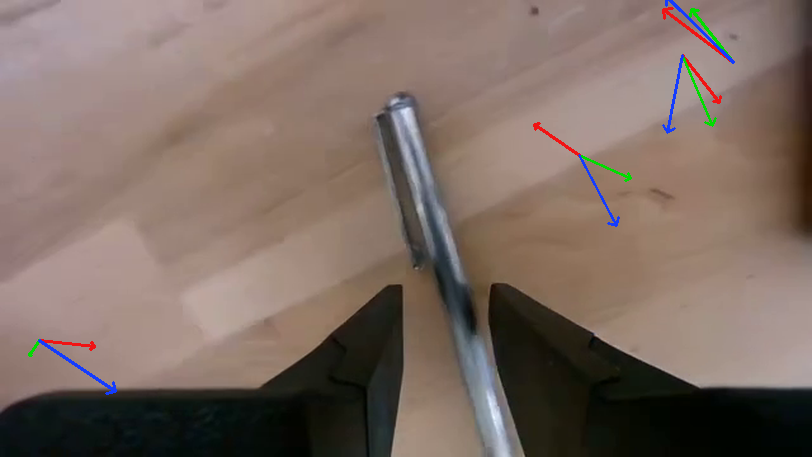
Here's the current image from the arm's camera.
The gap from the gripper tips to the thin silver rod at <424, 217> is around 2.4 cm.
